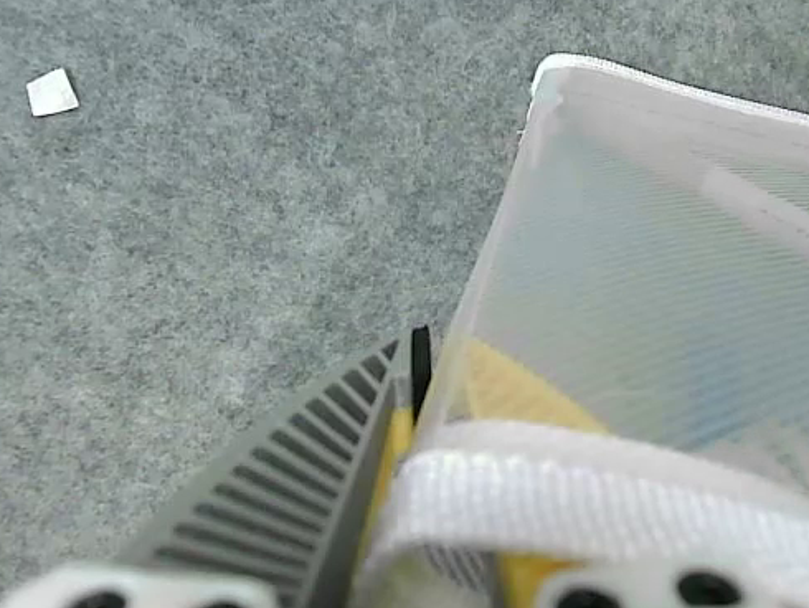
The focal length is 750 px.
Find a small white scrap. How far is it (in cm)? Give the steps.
Position in the image: (53, 96)
Endpoints: (29, 100), (72, 86)
Size in pixels = sqrt((72 - 29)^2 + (100 - 86)^2) = 45 px
True size ≈ 1.4 cm
Distance from the camera = focal length * true size / size in pixels = 750 * 1.4 / 45 = 23.3 cm
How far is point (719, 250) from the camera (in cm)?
18.6
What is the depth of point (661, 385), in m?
0.181
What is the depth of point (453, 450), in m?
0.075
